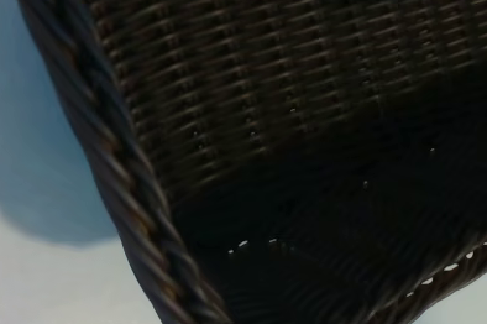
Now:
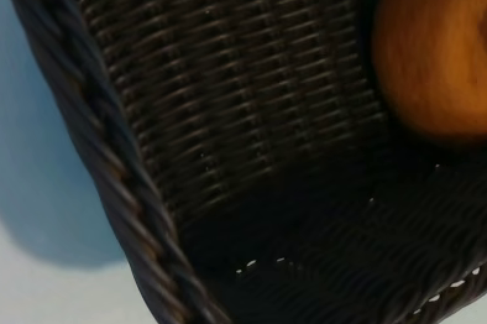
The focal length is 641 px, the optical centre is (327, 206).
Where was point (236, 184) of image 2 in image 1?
[230, 163]
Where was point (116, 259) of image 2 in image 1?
[107, 235]
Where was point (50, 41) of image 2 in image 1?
[42, 9]
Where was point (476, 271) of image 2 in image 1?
[470, 255]
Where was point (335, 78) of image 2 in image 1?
[333, 58]
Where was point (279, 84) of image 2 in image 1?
[276, 63]
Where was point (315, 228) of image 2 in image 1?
[309, 209]
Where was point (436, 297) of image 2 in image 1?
[430, 280]
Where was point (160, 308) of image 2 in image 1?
[151, 285]
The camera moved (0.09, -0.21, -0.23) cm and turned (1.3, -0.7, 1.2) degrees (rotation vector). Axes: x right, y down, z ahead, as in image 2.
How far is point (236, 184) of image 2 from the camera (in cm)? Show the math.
Same point in image 1: (230, 163)
Lens distortion: small
Corrected for the turn = (230, 163) rotated by (-1.3, 0.7, -1.2) degrees = (237, 180)
Shift in y = 180 - 184 = -4 px, too small to triangulate
Depth ~ 30.2 cm
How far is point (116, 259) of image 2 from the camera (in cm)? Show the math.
Same point in image 1: (107, 235)
Lens distortion: small
Corrected for the turn = (107, 235) rotated by (-1.3, 0.7, -1.2) degrees = (116, 254)
Shift in y = 254 - 259 = -5 px, too small to triangulate
Depth ~ 28.4 cm
